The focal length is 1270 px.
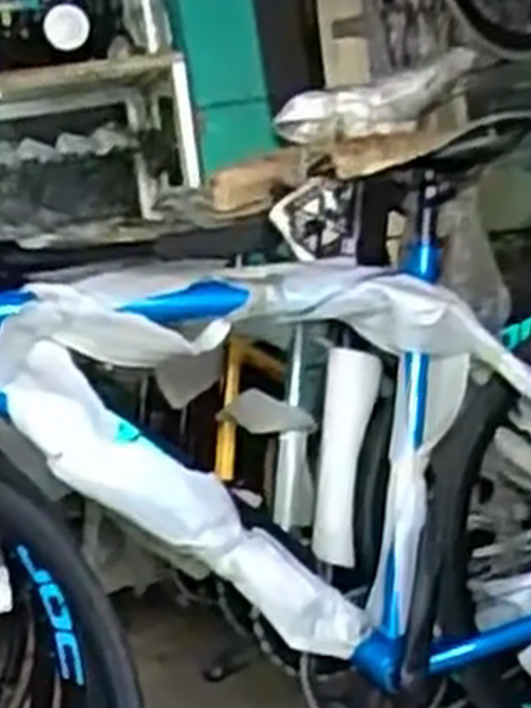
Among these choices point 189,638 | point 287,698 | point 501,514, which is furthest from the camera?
point 189,638

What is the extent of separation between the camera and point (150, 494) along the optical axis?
141.8 cm

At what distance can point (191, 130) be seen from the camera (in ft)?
9.57

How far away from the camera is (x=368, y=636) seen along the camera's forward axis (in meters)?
1.45

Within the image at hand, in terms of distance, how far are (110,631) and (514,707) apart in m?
0.71

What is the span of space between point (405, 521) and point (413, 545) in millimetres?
48

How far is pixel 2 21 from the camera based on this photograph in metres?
2.65

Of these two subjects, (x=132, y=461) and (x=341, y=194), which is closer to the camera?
(x=132, y=461)

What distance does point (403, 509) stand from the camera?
1.51m

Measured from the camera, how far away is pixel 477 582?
1.62m

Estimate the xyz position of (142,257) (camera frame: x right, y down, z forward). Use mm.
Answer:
(-141, -109, 1465)

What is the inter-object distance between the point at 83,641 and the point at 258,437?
61.6 cm

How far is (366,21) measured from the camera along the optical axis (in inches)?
107.24

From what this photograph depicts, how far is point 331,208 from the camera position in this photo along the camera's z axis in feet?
6.03

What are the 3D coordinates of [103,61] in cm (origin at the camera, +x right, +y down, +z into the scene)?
(-32.1, -57.1, 256.9)

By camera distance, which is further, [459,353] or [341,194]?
[341,194]

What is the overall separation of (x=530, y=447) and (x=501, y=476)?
0.23 meters

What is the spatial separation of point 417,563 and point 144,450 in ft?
1.15

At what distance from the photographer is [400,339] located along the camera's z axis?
4.927 feet

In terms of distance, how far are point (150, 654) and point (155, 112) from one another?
114.5 cm

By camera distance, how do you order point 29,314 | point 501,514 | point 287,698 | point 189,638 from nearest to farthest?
1. point 29,314
2. point 501,514
3. point 287,698
4. point 189,638

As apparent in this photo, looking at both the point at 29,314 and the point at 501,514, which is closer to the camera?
the point at 29,314

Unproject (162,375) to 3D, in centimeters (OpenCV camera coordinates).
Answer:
(-16.7, 3.5, 207.1)
